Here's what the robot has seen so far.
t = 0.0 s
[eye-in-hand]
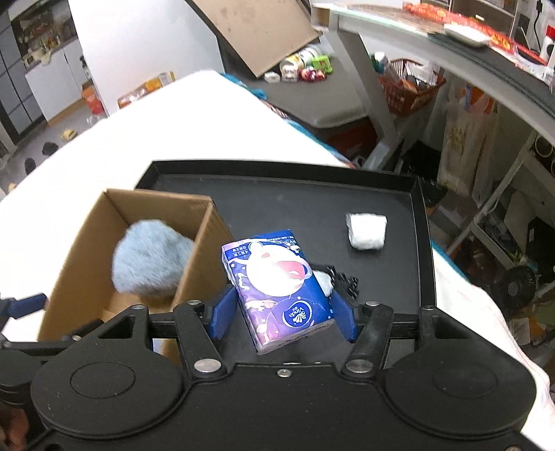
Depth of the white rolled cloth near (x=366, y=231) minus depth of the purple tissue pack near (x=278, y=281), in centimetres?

By about 14.3 cm.

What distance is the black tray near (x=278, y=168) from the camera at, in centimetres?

Estimated at 34.4 cm.

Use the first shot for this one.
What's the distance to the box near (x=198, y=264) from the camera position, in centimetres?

Estimated at 20.1 cm.

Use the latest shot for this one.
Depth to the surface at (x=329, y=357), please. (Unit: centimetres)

The surface at (x=329, y=357) sits about 23.0 cm away.

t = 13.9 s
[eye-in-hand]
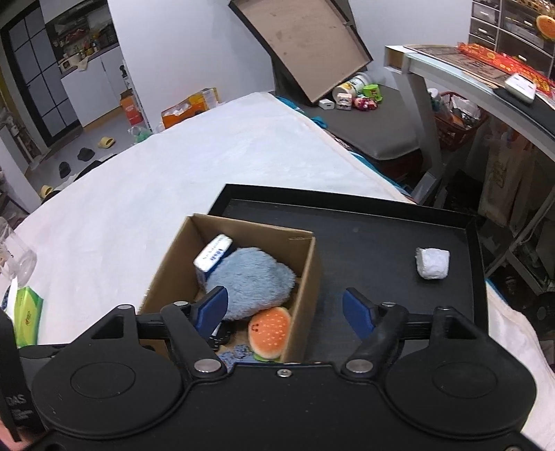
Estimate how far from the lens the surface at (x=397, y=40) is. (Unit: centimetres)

The depth is 64.0 cm.

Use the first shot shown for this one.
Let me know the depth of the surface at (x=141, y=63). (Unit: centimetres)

Maybe 110.0 cm.

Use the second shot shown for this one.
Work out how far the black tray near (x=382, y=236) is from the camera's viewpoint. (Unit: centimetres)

The black tray near (x=382, y=236) sits about 35.1 cm away.

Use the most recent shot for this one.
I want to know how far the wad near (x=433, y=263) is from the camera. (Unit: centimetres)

Maybe 28.3 cm.

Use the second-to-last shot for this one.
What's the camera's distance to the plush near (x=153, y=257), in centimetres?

Approximately 21.8 cm.

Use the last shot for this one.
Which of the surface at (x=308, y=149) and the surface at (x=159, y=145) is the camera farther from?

The surface at (x=159, y=145), it's more distant.

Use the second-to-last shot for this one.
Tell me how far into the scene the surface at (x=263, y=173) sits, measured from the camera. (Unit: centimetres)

Around 35.3 cm.

